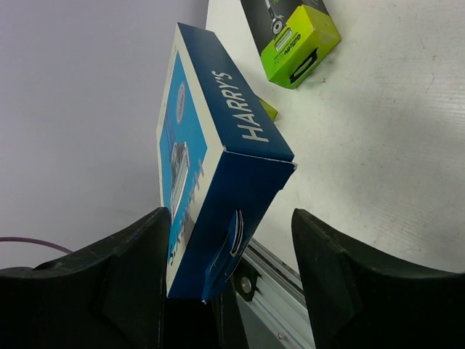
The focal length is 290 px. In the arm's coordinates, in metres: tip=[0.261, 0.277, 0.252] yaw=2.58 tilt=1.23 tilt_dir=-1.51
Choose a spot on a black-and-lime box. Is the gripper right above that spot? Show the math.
Black-and-lime box: pixel (294, 32)
Where the gripper would land: (225, 209)
Offset right in the image ≈ -0.146 m, after correcting for the viewing angle (in raw pixels, the point is right of the landing spot)
Offset up in the image ≈ 0.204 m
Image right, in the arm's axes = (cos(yaw), sin(yaw)) = (cos(2.58), sin(2.58)) = (-0.846, 0.533)
Image up, in the arm's axes = (-sin(yaw), cos(yaw)) = (-0.533, -0.846)
Move = offset right · image right + offset up · image up = -0.146 · (-0.846, 0.533) + 0.204 · (-0.533, -0.846) = (0.015, -0.250) m
New position = tip + move = (0.261, 0.277) + (0.015, -0.250) = (0.276, 0.027) m
Length of the move = √(0.015² + (-0.250)²) = 0.250 m
Lined up (within 0.02 m)? 0.250 ≥ 0.02, so no
